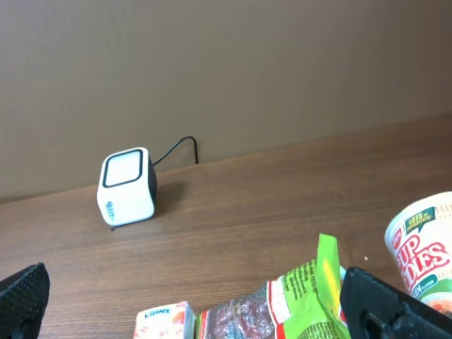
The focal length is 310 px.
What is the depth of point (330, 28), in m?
0.508
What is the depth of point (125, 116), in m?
0.626
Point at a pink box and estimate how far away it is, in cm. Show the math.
Location: (169, 323)
Edge pixels: (136, 320), (194, 320)
Apparent span = 194 - 136 = 58 px
Actual span ≈ 5.6 cm
Distance from the camera = focal length * actual span / apparent span = 310 * 5.6 / 58 = 29.9 cm
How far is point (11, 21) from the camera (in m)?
0.562
